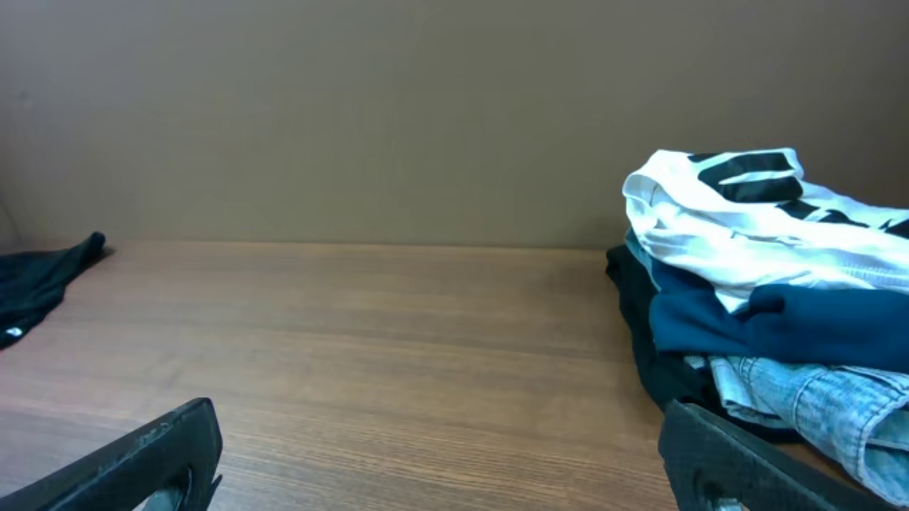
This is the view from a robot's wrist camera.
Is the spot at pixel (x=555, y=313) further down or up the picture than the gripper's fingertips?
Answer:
The spot at pixel (x=555, y=313) is further up in the picture.
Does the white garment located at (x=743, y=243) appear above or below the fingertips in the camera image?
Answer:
The white garment located at (x=743, y=243) appears above the fingertips in the camera image.
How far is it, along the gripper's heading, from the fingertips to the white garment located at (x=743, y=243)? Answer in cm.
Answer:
Measured along the approach axis, the fingertips are short of the white garment located at (x=743, y=243) by 23.4 cm.
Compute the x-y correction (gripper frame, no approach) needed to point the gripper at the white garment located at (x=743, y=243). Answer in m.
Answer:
The in-plane displacement from the gripper axis to the white garment located at (x=743, y=243) amounts to 0.211 m right and 0.059 m down.
